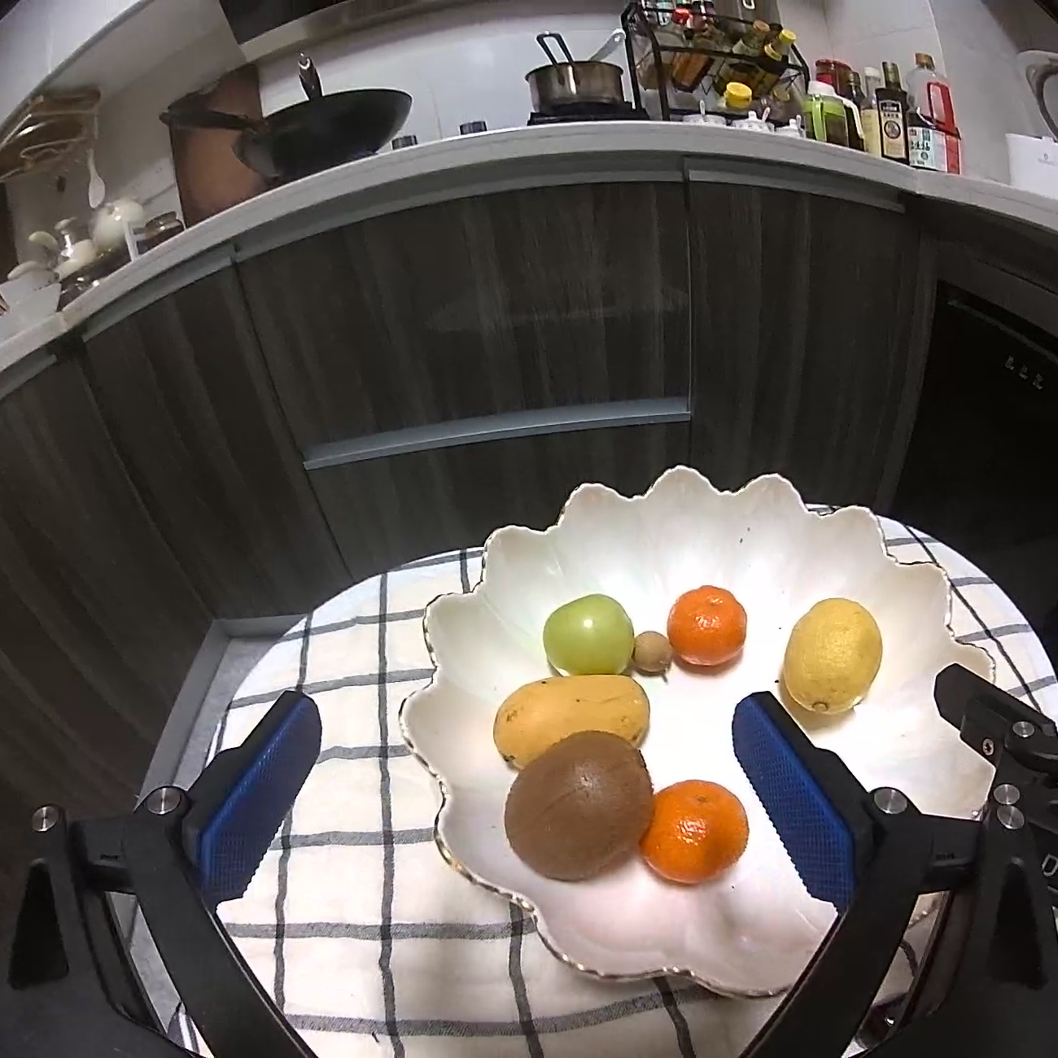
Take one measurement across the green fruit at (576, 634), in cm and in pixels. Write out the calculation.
Physical size ≈ 4.8 cm
Edges: (542, 636), (633, 633)
Size in pixels = √((633 − 542)² + (636 − 633)²) = 91 px
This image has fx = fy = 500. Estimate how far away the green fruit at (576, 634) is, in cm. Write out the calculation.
Distance from the camera = focal length × physical size / size in pixels = 500 × 4.8 / 91 = 26.4 cm
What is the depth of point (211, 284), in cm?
51.8
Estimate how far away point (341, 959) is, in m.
0.167
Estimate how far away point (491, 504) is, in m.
0.777
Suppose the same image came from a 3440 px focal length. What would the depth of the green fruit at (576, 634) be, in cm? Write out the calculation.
Distance from the camera = focal length × physical size / size in pixels = 3440 × 4.8 / 91 = 181.5 cm
